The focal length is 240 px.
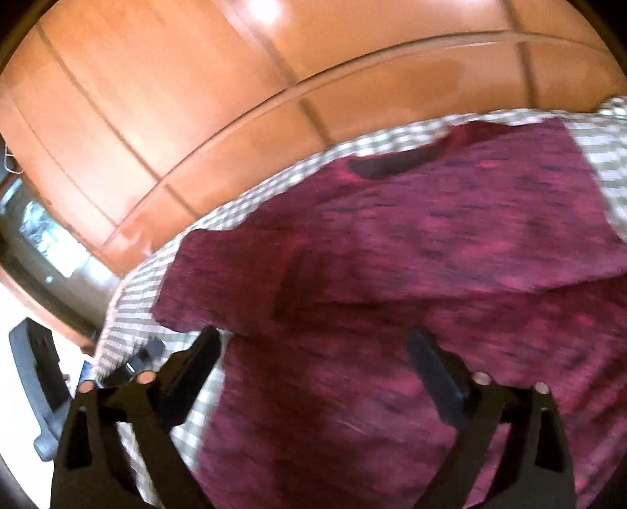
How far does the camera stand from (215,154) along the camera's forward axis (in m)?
0.438

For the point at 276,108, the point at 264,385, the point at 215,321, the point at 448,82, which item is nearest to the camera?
the point at 264,385

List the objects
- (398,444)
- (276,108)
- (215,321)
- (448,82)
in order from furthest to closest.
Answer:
(276,108) > (448,82) > (215,321) > (398,444)

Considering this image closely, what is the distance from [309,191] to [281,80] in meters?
0.213

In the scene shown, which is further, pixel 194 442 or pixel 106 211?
pixel 106 211

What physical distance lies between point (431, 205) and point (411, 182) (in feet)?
0.098

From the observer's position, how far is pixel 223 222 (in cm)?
40.4

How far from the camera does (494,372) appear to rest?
91mm

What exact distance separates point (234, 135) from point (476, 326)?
0.463 metres

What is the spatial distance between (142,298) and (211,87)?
0.448 meters

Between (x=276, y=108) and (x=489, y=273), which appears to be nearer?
(x=489, y=273)

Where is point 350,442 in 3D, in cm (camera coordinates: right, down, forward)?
(2.2, 10.8, 10.8)

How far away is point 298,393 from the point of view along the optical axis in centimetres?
14.4

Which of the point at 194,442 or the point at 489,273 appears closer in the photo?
the point at 489,273

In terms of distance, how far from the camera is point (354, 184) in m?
0.262

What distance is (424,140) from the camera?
268 millimetres

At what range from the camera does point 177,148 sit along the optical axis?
42.9 centimetres

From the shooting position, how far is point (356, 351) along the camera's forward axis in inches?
5.59

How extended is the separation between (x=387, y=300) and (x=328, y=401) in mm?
78

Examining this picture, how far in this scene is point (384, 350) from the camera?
13.3cm

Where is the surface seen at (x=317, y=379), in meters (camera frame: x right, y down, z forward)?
(0.003, 0.081, 0.143)

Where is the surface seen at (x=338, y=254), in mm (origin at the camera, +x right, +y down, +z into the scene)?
(21, 0, 197)

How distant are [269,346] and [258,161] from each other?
1.223 ft
